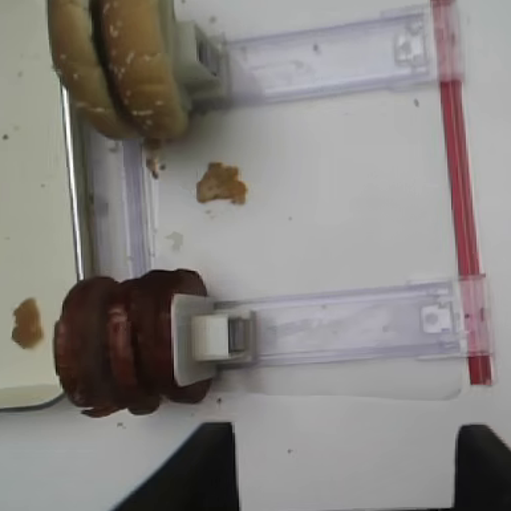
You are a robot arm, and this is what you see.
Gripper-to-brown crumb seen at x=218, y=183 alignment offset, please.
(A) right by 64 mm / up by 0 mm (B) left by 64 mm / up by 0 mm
(B)
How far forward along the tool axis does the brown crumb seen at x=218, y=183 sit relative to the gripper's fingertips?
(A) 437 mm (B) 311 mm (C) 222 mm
(C)
